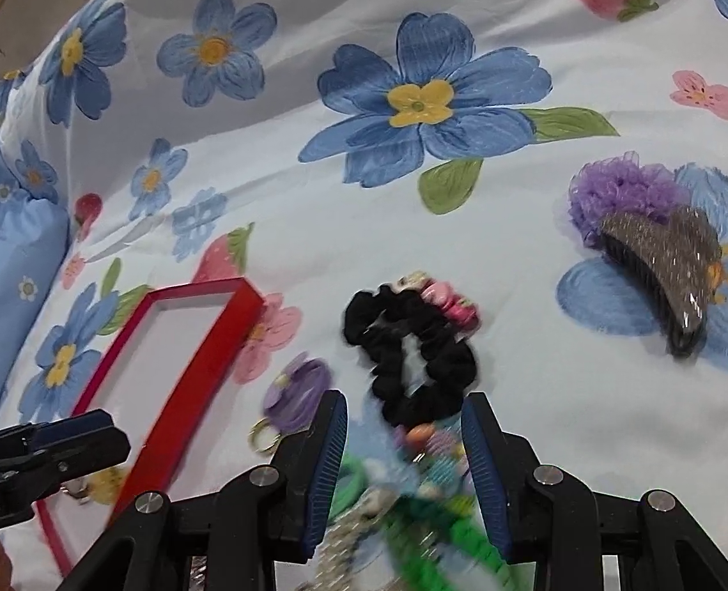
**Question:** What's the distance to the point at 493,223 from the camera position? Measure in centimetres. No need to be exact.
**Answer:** Roughly 26 cm.

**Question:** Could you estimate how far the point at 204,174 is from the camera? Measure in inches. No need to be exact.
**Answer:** About 20 in from the camera.

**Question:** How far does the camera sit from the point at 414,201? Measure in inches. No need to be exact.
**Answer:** Around 12 in.

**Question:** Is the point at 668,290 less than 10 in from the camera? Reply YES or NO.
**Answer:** YES

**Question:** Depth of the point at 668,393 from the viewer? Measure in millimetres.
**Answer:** About 138 mm.

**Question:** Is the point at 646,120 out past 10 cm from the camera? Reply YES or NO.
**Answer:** YES

